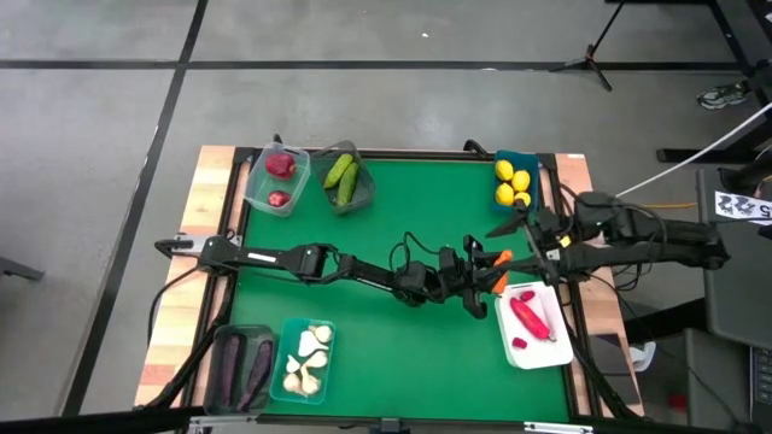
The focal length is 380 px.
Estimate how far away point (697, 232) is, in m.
0.743
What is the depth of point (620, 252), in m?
0.884
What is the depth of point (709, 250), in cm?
76.5
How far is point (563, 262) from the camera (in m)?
0.934
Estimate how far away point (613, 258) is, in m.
0.887
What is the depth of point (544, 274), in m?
0.727
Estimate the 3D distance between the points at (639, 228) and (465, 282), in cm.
34.3
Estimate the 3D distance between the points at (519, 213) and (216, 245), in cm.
69.8
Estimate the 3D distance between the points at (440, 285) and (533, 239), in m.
0.215
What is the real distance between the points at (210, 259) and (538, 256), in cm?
73.1
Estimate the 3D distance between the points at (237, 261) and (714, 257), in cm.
102.1
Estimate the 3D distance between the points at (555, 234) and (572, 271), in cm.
28.5
